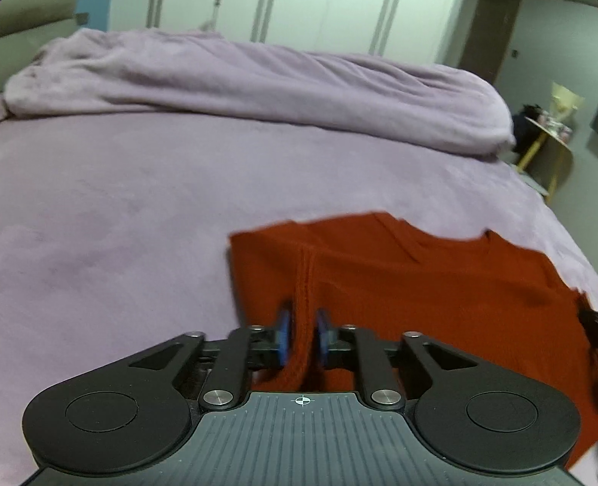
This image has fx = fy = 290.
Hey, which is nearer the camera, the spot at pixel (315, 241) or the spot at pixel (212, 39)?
spot at pixel (315, 241)
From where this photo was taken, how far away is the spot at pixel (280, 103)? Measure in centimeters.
49.6
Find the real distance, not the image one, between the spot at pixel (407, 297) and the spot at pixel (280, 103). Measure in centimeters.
43.8
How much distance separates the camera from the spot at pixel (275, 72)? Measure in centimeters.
59.9
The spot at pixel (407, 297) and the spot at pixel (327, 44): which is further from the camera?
spot at pixel (327, 44)
